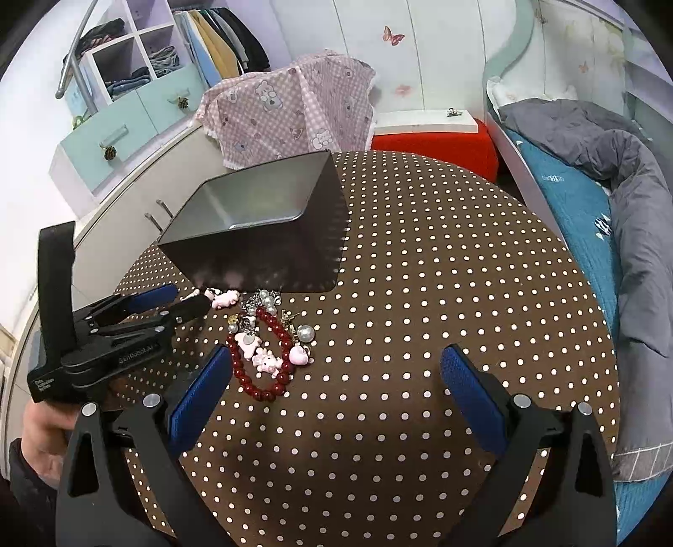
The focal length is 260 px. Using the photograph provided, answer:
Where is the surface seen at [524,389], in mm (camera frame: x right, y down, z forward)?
(107, 65, 107)

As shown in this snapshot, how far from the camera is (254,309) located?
189 millimetres

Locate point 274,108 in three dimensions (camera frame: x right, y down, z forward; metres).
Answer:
(-0.223, -0.615, 0.805)

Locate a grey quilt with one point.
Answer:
(631, 202)

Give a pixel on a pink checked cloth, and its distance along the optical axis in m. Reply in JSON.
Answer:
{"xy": [294, 105], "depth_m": 0.777}

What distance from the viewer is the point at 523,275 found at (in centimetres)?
15.2

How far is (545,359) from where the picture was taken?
0.112 m

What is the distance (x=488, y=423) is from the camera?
62 millimetres

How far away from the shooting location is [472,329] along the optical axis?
0.141 metres

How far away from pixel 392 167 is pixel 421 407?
24.5 cm

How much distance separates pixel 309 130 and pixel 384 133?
22.31 inches

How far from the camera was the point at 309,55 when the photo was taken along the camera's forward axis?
106.7 centimetres

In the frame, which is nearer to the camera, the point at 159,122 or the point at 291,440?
the point at 291,440

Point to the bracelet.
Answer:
(261, 358)

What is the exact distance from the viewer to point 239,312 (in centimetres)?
19.9

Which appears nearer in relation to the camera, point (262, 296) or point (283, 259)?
point (283, 259)

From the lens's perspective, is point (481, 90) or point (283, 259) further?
point (481, 90)

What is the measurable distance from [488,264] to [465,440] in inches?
4.80

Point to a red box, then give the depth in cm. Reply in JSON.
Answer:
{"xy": [437, 147], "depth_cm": 112.2}

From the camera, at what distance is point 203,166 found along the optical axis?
891mm

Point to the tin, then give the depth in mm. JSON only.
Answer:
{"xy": [269, 240], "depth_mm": 154}

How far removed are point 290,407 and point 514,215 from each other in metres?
0.234
